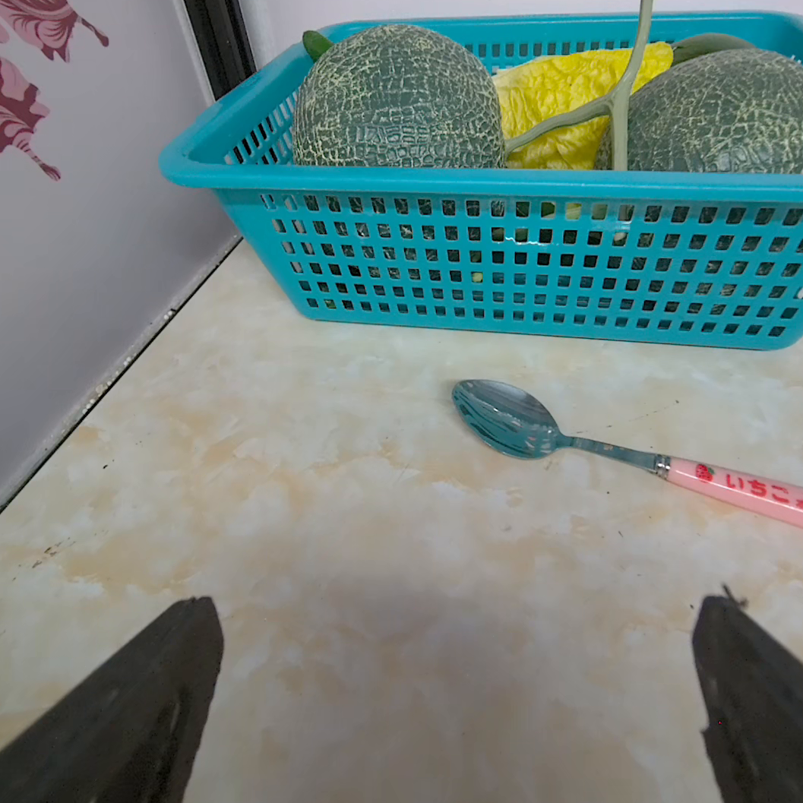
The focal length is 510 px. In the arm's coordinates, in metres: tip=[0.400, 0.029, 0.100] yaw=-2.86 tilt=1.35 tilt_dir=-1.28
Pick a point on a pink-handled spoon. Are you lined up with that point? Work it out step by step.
Pink-handled spoon: at (510, 421)
Going straight down, the gripper lands at: (455, 767)
Error right in the picture: about 0.026 m
Error up in the picture: about 0.106 m
Picture right, in the arm's axes = (cos(yaw), sin(yaw)) = (cos(-2.86), sin(-2.86)) = (-0.961, -0.278)
Picture up, in the arm's axes = (-sin(yaw), cos(yaw)) = (0.278, -0.961)
Move = error right * picture right + error up * picture up = 0.026 * (-0.961, -0.278) + 0.106 * (0.278, -0.961) = (0.004, -0.109) m
Goal = tip + move = (0.400, 0.029) + (0.004, -0.109) = (0.404, -0.080) m
Distance to move = sqrt(0.004^2 + (-0.109)^2) = 0.109 m
Lined up (within 0.02 m)? 0.109 >= 0.02, so no
